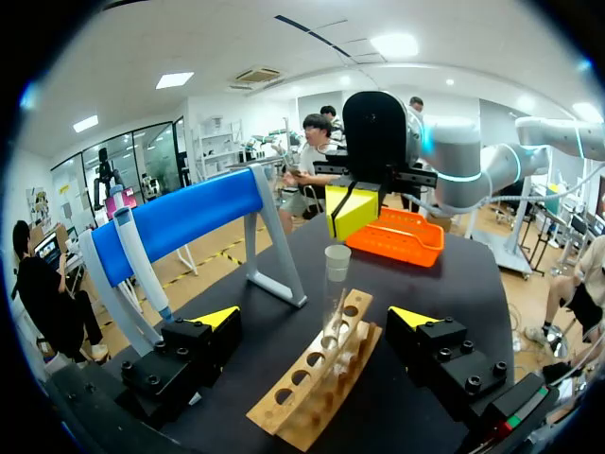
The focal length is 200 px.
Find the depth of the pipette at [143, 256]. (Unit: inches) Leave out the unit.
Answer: 6.1
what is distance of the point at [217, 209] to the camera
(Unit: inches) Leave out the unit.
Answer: 10.1
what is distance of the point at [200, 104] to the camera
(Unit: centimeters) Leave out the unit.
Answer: 343.4
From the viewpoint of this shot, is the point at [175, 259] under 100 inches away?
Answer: yep
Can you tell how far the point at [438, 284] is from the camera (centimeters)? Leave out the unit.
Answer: 40.5
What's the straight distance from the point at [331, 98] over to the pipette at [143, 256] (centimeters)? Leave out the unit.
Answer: 624.1
